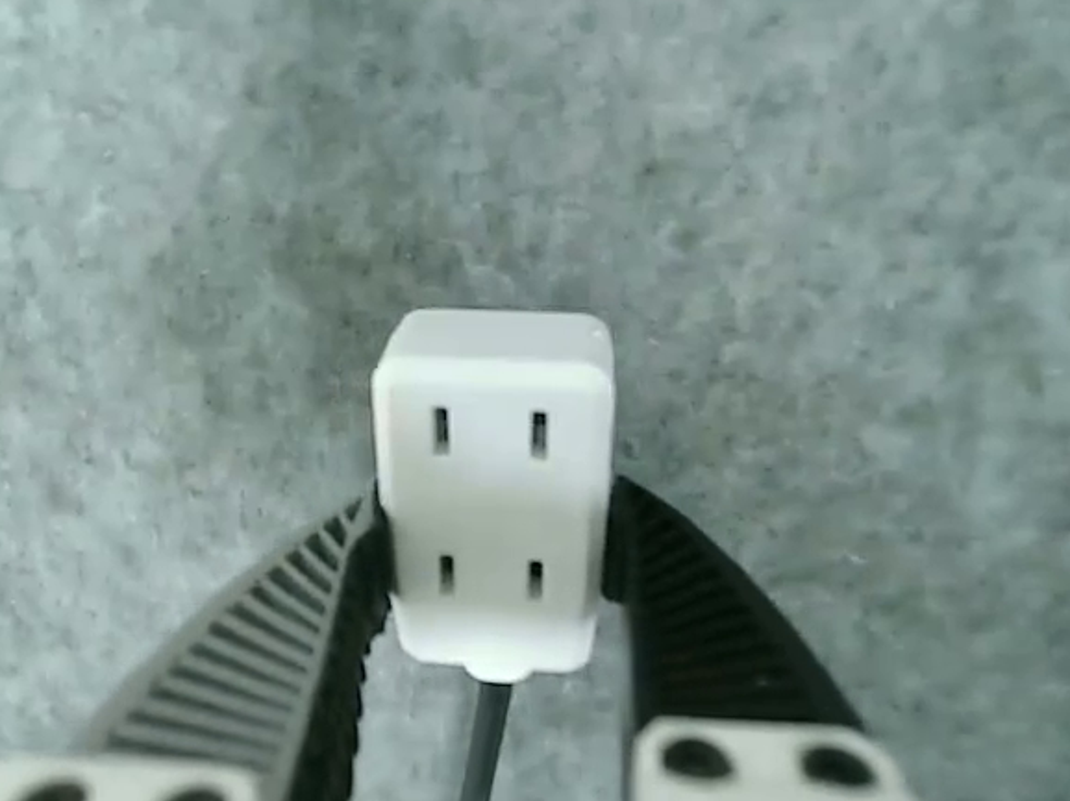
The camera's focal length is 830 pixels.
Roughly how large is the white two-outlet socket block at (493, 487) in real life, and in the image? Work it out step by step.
Actual span ≈ 5.5 cm
Endpoints: (493, 311), (493, 681)
Span in the image = 681 − 311 = 370 px
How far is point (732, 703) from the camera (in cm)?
8.4
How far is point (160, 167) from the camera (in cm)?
15.7
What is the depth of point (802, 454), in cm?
13.5
